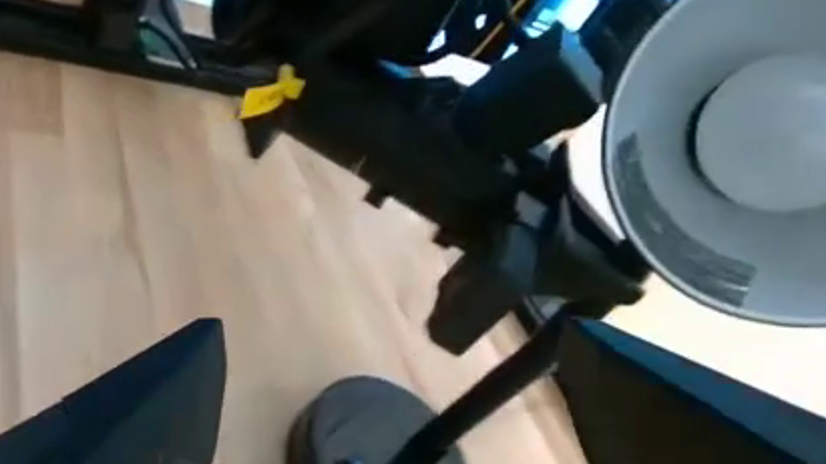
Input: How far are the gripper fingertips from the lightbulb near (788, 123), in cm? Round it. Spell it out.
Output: twenty-two centimetres
